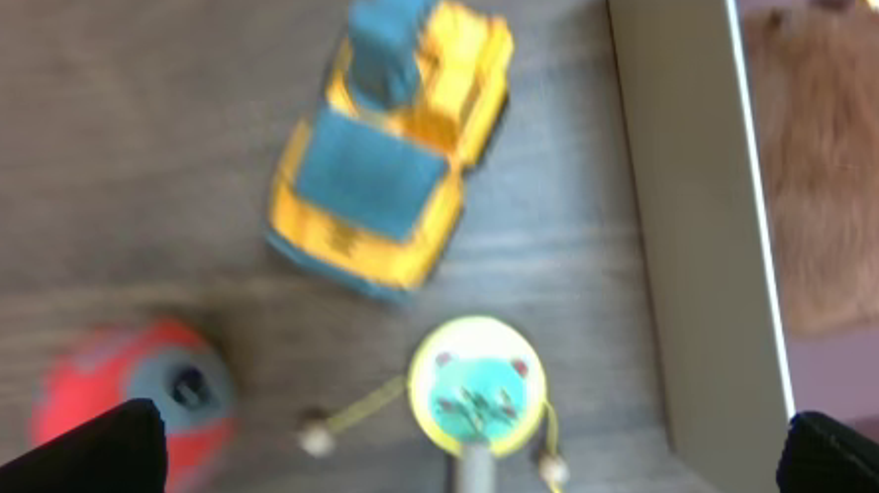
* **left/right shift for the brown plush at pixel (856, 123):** 11.0 centimetres to the right.
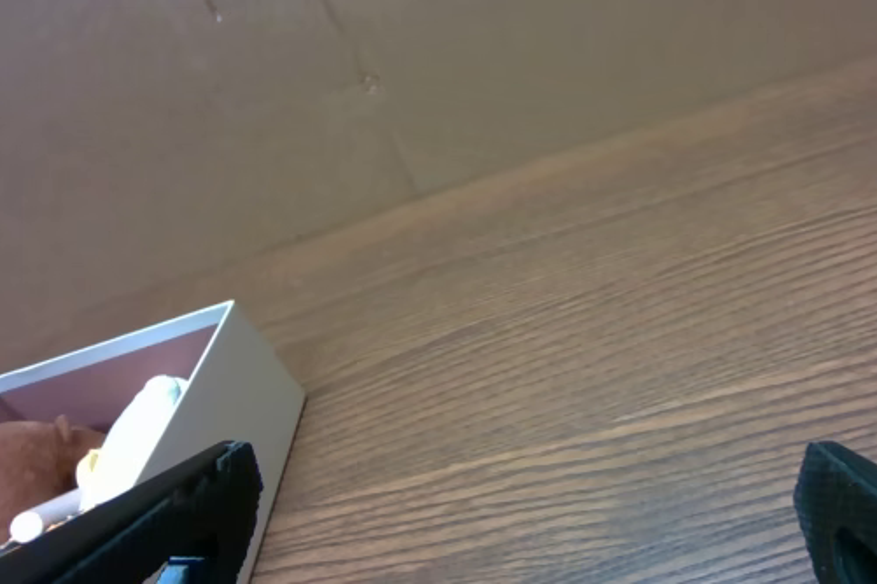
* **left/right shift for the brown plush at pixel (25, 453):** 29.1 centimetres to the left.
